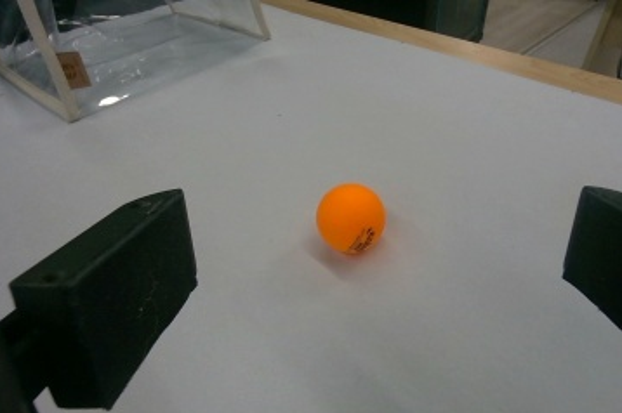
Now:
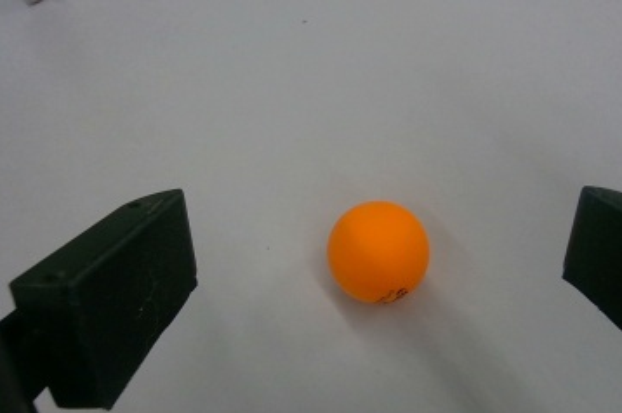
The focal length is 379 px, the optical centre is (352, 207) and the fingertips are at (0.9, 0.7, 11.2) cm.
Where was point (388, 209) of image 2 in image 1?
[354, 185]
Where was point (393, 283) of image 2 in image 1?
[363, 224]
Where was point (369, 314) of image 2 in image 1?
[351, 266]
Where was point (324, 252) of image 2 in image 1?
[313, 221]
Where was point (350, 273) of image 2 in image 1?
[332, 222]
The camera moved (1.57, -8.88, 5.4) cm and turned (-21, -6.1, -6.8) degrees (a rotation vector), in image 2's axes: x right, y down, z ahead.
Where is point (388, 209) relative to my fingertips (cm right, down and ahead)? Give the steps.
Match in image 1: (354, 185)
Lens distortion: small
With the camera's turn undone = (354, 185) rotated by (21, 6.1, 6.8) degrees = (409, 38)
Shift in y = 38 - 209 = -171 px
Pixels from centre = 38 - 207 = -169 px
Depth = (focal length * move down - pixels from centre * move ahead) / shift = (379 * (-8.88) - (-169) * 5.4) / (-171) = (-3365.52 - (-912.6)) / (-171) = -2452.92 / (-171) = 14.3 cm
Right of the camera = (x - centre x) * depth / focal length = (388 - 352) * 14.3 / 379 = 1.4 cm
Down from the camera = (y - centre y) * depth / focal length = (209 - 207) * 14.3 / 379 = 0.1 cm
Offset = (right, down, depth) - fingertips = (1.4, 0.1, 14.3) - (0.9, 0.7, 11.2) = (0.5, -0.6, 3.1) cm
Between the fingers? no
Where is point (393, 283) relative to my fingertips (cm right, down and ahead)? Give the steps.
Match in image 1: (363, 224)
Lens distortion: small
With the camera's turn undone = (363, 224) rotated by (21, 6.1, 6.8) degrees = (412, 84)
Shift in y = 84 - 283 = -199 px
Pixels from centre = 84 - 207 = -123 px
Depth = (focal length * move down - pixels from centre * move ahead) / shift = (379 * (-8.88) - (-123) * 5.4) / (-199) = (-3365.52 - (-664.2)) / (-199) = -2701.32 / (-199) = 13.6 cm
Right of the camera = (x - centre x) * depth / focal length = (393 - 352) * 13.6 / 379 = 1.5 cm
Down from the camera = (y - centre y) * depth / focal length = (283 - 207) * 13.6 / 379 = 2.7 cm
Offset = (right, down, depth) - fingertips = (1.5, 2.7, 13.6) - (0.9, 0.7, 11.2) = (0.6, 2.0, 2.4) cm
Between the fingers? no
